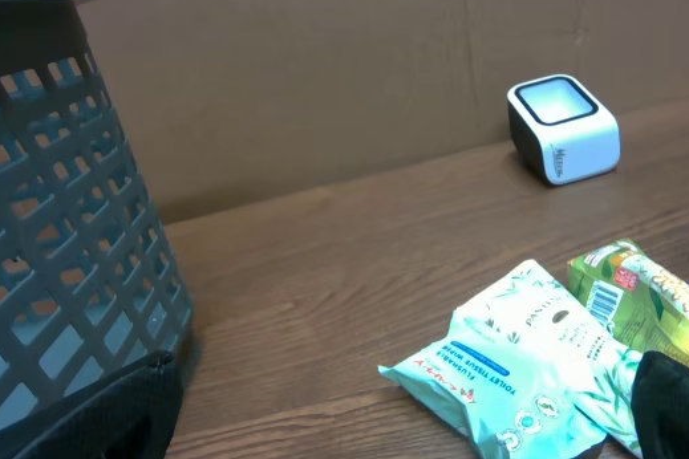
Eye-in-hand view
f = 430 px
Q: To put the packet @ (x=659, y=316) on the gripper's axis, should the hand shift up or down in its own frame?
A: down
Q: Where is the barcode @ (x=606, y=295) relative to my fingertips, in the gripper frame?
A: 13.8 centimeters right; 9.7 centimeters down; 16.5 centimeters forward
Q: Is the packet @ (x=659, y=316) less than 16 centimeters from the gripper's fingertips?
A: no
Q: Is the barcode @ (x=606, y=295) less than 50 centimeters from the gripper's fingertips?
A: yes
